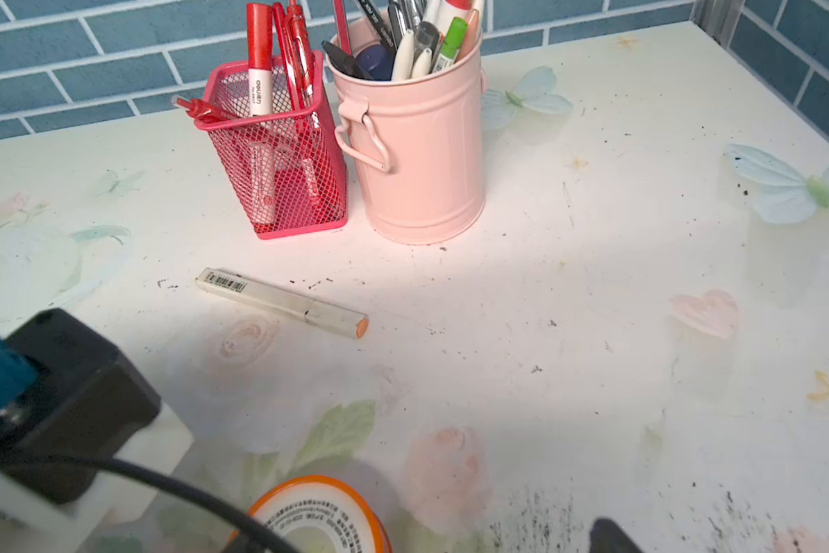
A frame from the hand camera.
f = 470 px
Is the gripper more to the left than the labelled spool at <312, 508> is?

No

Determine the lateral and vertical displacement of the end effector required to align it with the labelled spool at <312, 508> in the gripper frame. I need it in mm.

46 to the left, 92 down

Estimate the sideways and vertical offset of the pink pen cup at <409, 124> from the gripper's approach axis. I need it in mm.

4 to the left, 39 up

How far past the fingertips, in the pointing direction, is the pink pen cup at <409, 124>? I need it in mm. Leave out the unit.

217

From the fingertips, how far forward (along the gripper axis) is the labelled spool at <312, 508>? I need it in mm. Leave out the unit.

80

